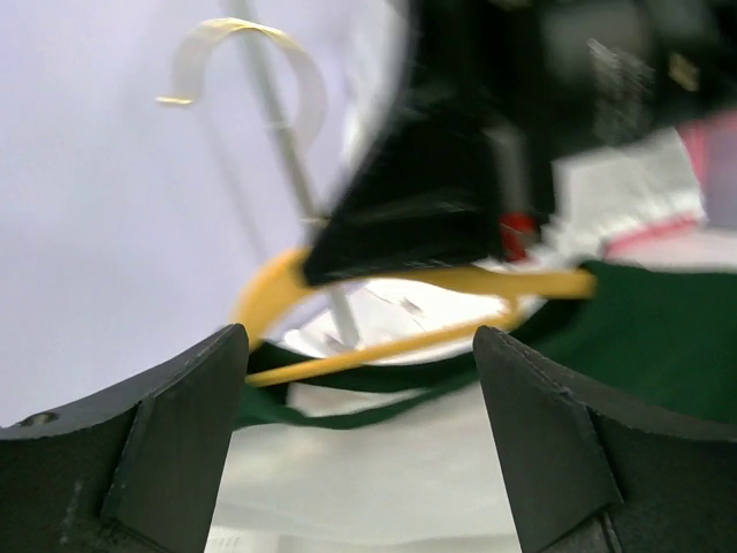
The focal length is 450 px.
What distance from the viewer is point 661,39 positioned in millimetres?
129

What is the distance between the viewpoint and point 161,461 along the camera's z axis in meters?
0.087

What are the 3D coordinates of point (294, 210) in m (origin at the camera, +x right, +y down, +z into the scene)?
(-0.123, -0.114, 0.726)

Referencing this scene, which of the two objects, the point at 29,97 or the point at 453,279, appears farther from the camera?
the point at 29,97

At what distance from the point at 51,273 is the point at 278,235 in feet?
1.010

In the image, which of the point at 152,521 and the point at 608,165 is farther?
the point at 608,165

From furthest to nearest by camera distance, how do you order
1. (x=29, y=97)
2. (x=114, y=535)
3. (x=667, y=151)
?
(x=29, y=97) > (x=667, y=151) > (x=114, y=535)

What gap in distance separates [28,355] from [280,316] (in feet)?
1.758

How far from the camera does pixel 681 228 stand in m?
0.673

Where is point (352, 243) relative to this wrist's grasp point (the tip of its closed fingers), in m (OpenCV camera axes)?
(-0.005, -0.034, 0.027)

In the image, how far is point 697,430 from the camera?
65 millimetres

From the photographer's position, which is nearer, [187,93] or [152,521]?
[152,521]

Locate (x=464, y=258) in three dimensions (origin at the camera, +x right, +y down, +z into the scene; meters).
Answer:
(0.035, -0.008, 0.169)

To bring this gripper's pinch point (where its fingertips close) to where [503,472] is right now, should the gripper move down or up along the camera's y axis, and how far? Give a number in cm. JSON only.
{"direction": "down", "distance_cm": 3.4}

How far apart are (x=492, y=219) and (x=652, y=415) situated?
8.5 cm

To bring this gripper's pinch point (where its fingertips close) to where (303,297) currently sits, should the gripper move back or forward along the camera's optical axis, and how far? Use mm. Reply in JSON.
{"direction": "forward", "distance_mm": 50}

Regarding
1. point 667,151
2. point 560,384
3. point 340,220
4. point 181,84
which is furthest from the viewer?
point 181,84

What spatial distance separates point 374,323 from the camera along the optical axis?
0.722 m

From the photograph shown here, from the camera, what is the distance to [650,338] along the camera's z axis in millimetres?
212

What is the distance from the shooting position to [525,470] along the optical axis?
10.6 cm

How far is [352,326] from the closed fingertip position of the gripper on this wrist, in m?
0.421

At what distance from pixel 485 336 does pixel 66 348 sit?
2.055ft

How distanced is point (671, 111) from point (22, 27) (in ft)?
2.029

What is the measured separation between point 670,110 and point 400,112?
86 mm

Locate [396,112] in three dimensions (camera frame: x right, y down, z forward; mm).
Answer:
(9, -55, 146)

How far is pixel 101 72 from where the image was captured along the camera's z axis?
1.731 feet

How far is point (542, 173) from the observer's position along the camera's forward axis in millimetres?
140
